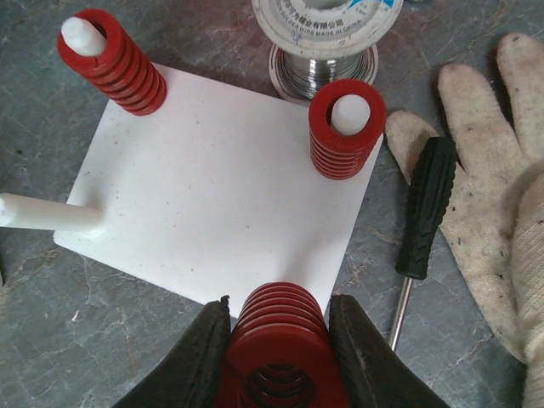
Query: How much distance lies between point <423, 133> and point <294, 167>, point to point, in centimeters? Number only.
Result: 7.3
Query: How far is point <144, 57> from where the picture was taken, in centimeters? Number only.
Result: 16.5
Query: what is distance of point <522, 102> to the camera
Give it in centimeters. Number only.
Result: 17.2
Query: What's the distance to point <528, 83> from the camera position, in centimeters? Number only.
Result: 17.2
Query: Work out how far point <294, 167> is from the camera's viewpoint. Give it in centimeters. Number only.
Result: 17.8
